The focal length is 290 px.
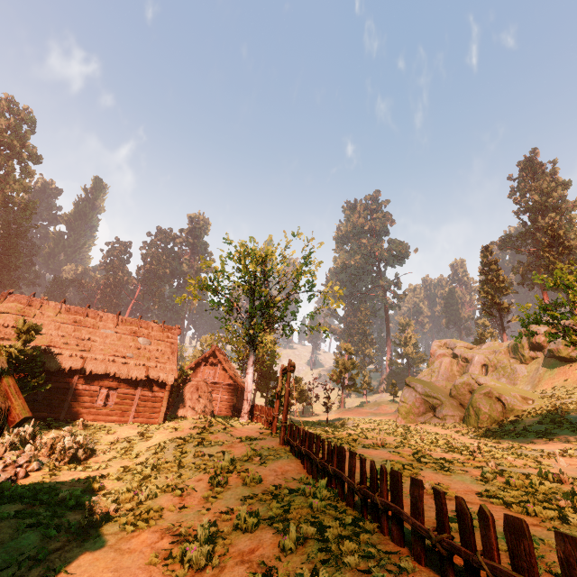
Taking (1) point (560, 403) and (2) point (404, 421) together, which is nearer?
(1) point (560, 403)

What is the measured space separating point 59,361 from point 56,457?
24.7 ft

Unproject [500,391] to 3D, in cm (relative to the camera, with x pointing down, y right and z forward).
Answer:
(945, 1943, 2641)

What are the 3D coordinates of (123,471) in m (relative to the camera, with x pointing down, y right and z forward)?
(7.73, -7.01, 12.22)

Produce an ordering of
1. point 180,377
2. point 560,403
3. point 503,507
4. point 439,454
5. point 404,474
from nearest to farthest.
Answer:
point 503,507
point 404,474
point 439,454
point 560,403
point 180,377

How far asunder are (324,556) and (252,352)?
758 inches

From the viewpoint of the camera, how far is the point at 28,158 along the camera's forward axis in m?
61.6

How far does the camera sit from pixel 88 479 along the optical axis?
11.7 m

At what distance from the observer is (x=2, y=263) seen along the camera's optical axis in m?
55.9

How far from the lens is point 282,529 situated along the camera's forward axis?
19.1ft

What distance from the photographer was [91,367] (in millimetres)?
19609

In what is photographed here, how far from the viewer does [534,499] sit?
7934 mm

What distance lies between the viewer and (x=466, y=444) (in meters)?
17.3

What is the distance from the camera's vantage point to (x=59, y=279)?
234 ft

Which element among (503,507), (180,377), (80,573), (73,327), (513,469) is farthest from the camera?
(180,377)

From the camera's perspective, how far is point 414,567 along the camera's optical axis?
15.6 ft

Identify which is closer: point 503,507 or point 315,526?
point 315,526

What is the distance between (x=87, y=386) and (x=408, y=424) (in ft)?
98.4

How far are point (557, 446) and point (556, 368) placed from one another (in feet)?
60.6

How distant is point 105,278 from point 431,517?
82671 millimetres

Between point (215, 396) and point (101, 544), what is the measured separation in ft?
97.3

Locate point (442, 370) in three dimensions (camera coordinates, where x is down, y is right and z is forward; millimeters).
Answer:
(11759, 21912, 41125)

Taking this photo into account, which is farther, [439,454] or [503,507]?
[439,454]
